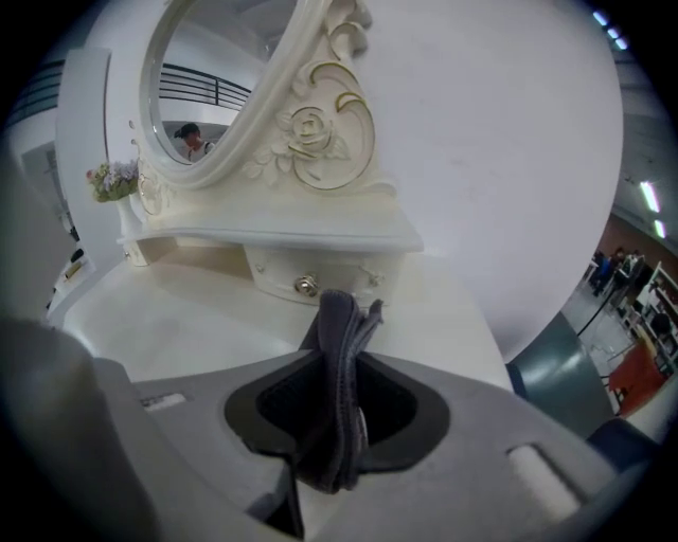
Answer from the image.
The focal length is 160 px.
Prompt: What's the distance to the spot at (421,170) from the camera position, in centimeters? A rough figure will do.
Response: From where the picture was taken, the spot at (421,170) is about 20 centimeters away.

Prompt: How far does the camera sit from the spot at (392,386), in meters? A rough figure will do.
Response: The depth of the spot at (392,386) is 0.06 meters.

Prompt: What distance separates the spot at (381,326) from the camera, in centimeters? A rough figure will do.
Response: The z-distance from the camera to the spot at (381,326) is 16 centimeters.

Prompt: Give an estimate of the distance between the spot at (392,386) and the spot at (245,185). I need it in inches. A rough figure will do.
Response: The Euclidean distance from the spot at (392,386) to the spot at (245,185) measures 13 inches.

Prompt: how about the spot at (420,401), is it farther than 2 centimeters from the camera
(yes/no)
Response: Yes.

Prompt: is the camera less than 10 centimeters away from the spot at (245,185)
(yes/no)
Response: No.

